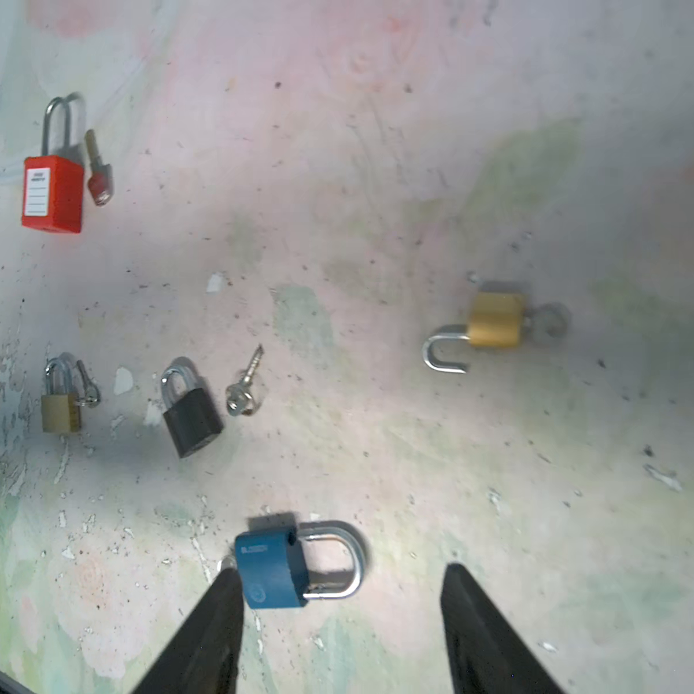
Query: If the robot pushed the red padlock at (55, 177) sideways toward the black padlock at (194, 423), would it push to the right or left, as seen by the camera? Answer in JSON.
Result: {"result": "right"}
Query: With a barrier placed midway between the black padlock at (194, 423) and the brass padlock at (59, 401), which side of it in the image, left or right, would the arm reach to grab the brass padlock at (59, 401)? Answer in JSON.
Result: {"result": "left"}
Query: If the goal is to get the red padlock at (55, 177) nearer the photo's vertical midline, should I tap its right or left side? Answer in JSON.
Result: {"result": "left"}
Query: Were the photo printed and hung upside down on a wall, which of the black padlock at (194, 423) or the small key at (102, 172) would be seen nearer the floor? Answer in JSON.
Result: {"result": "the small key"}
